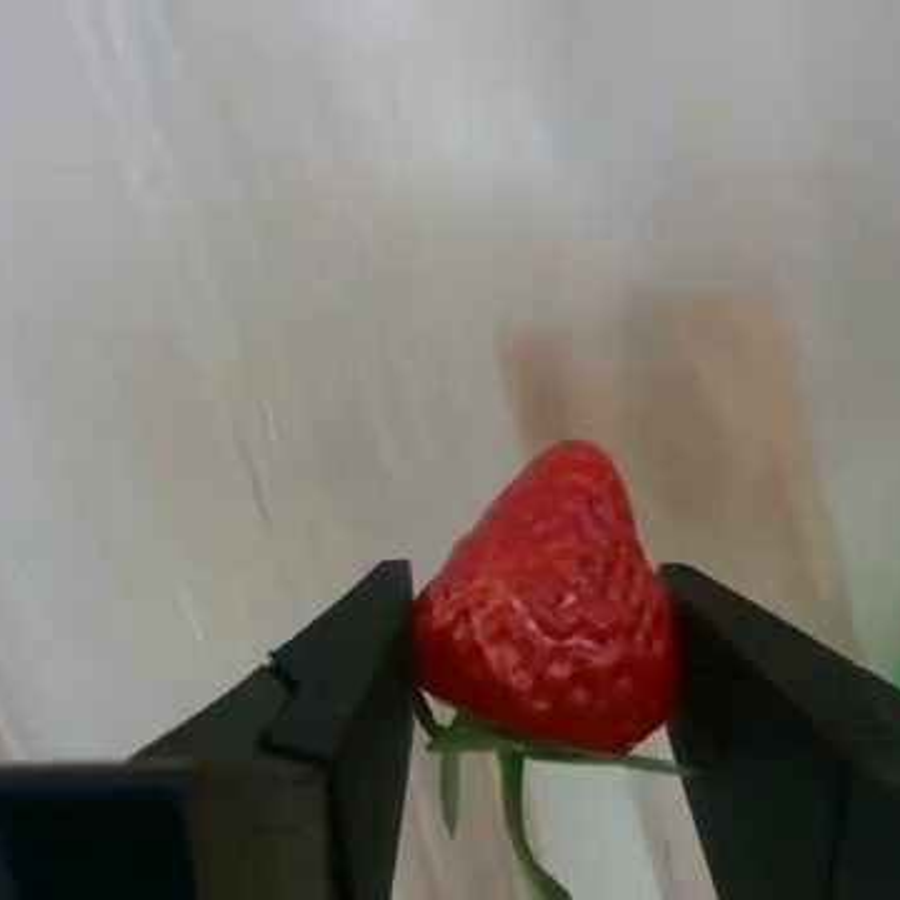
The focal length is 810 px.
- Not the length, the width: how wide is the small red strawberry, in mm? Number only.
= 30
